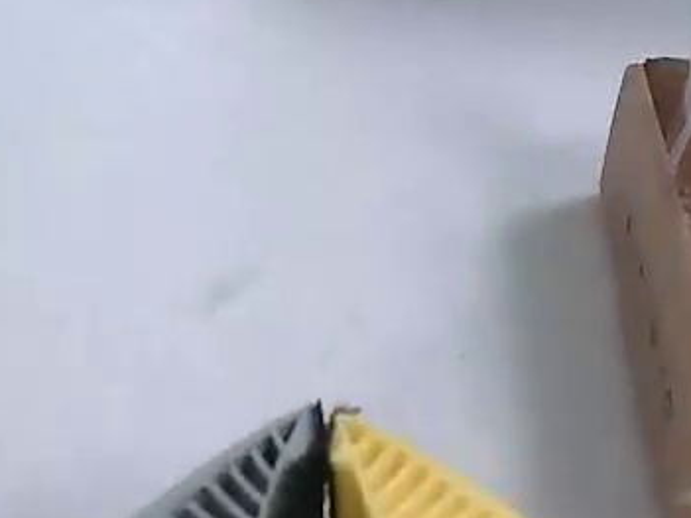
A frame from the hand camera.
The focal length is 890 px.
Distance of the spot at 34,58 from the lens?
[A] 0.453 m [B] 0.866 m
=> A
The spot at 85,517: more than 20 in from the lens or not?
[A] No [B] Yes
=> A
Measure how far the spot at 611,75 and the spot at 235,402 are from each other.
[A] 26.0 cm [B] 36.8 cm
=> A
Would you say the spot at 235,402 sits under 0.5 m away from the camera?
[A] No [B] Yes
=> B
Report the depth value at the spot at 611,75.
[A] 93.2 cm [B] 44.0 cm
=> B
